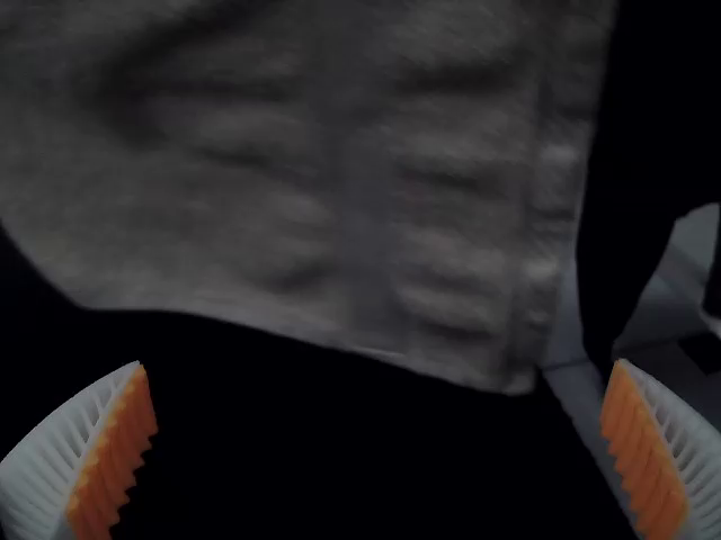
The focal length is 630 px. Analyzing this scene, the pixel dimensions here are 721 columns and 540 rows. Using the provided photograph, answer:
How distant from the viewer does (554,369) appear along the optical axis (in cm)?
43.7

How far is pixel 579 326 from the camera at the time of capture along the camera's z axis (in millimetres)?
481

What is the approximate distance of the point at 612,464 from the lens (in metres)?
0.35

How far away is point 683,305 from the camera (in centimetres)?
50.4

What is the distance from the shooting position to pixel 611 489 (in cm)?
31.9

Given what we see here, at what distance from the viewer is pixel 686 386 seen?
1.336ft

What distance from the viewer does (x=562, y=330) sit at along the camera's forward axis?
48.0 centimetres

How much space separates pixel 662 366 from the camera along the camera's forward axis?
1.413 ft

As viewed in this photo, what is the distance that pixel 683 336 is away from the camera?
1.519 feet
